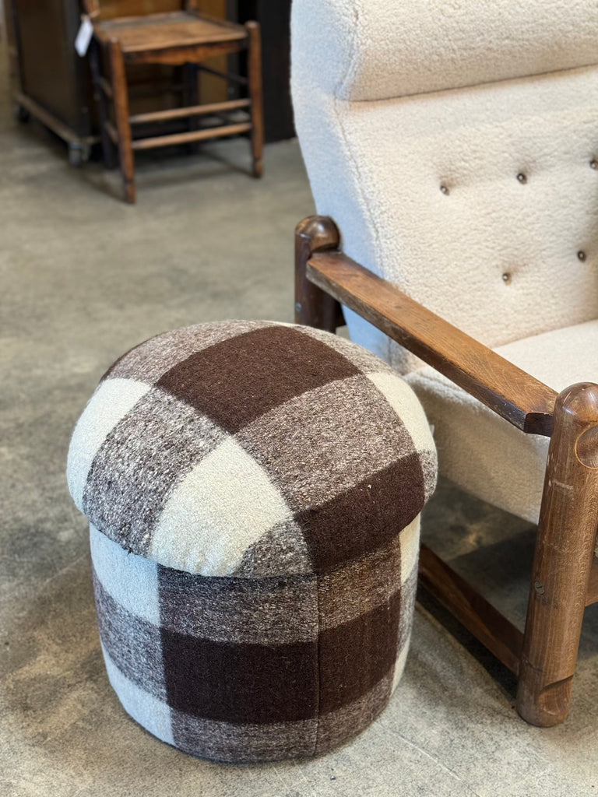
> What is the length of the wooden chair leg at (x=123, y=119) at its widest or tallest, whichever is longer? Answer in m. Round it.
0.4 meters.
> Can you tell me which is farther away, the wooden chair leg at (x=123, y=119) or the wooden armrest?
The wooden chair leg.
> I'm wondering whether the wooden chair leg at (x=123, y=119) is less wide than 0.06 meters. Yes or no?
Yes.
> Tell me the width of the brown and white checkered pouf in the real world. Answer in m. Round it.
0.4 meters.
